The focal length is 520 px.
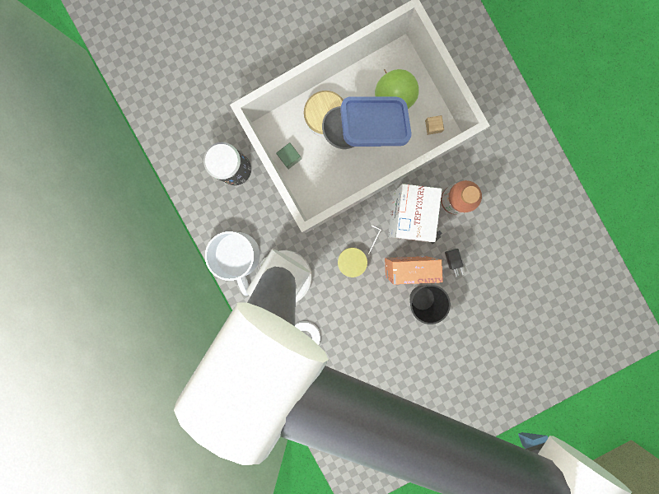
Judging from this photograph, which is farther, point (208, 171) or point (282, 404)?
point (208, 171)

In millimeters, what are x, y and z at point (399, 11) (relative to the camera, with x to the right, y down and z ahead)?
(124, -413, 908)

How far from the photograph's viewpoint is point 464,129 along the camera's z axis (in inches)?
39.46

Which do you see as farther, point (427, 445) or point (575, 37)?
point (575, 37)

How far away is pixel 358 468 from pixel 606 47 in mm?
1694

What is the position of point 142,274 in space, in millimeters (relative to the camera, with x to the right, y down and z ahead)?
(-476, 70, 1315)

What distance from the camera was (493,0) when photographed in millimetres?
1858

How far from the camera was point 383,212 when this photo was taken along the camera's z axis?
103.5 cm

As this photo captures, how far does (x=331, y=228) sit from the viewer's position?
3.407 feet

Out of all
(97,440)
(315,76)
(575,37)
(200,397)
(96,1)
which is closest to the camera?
(200,397)

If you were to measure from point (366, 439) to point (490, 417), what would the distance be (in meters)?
0.73

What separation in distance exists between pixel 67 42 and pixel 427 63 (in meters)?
1.34

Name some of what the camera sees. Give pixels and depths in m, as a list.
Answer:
- cylinder (352, 262): 1.004 m
- box (413, 270): 0.874 m
- bottle (461, 198): 0.915 m
- can (226, 164): 0.919 m

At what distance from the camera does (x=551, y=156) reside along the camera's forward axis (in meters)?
1.02

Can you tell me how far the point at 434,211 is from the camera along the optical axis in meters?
0.88

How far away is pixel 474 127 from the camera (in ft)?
2.98

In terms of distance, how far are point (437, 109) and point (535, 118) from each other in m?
0.19

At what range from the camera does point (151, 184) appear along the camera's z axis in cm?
178.9
